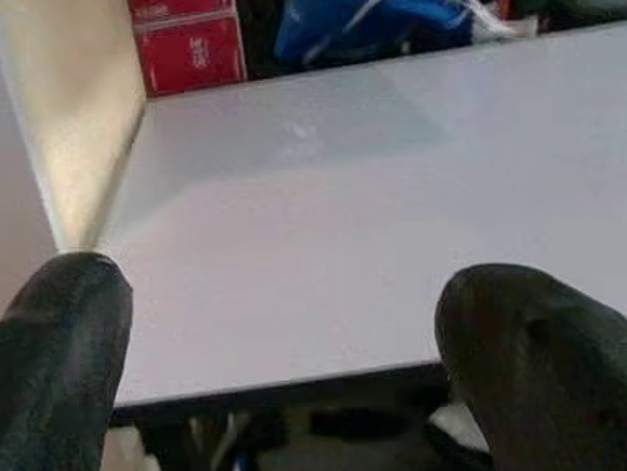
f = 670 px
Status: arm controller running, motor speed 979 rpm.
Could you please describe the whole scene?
Two dark, rounded gripper fingers reach in from the lower left and lower right over a plain white surface with no objects resting on its open middle. Behind the surface are a red box-like item and a shiny blue item, and a pale cream panel stands along the left side. Below the front edge, there is a dark, cluttered area.
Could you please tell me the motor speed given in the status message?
The motor speed is 979 rpm.
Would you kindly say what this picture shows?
It shows a close view of a bare white surface between two dark gripper fingers, with some colourful items along the far edge.
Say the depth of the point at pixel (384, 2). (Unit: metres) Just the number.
0.966
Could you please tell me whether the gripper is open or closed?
It is open.
